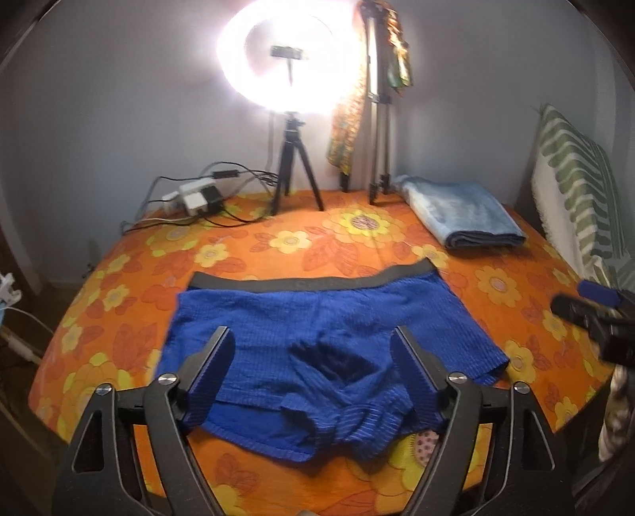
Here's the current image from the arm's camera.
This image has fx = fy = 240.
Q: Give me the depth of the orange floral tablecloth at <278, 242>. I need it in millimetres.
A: 428
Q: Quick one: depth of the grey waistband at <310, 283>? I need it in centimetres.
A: 33.8
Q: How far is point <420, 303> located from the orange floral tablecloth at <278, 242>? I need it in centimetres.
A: 25.8
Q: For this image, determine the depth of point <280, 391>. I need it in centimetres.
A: 21.7
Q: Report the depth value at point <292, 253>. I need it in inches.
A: 15.8
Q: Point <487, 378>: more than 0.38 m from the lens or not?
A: nope
